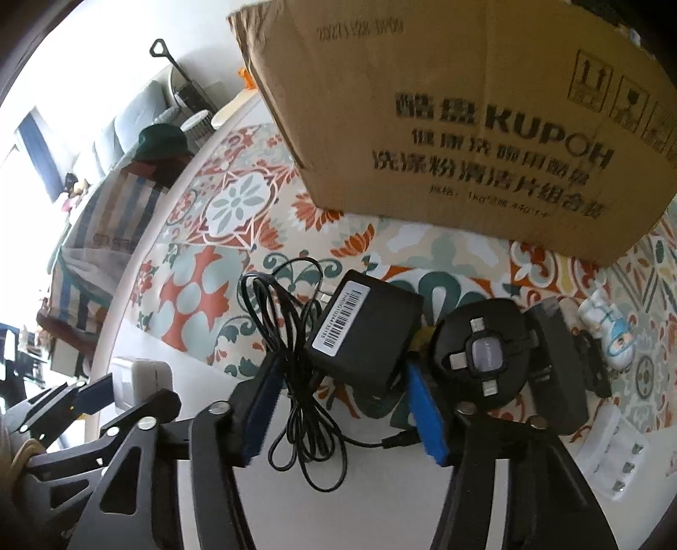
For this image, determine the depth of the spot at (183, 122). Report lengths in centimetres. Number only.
128.6
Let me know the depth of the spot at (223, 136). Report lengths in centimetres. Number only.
30.4
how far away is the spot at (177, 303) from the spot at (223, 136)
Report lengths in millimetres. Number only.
266
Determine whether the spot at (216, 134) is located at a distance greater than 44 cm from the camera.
Nope
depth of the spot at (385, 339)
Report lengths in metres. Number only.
0.111
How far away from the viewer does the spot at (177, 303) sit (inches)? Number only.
7.5
